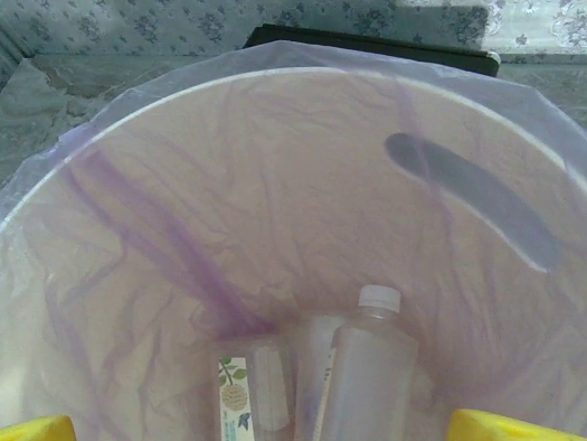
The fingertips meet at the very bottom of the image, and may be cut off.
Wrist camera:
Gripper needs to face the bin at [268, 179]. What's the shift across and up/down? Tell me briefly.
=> Go 0.007 m to the right and 0.011 m up.
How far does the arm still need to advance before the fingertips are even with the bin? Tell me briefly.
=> Something like 0.179 m.
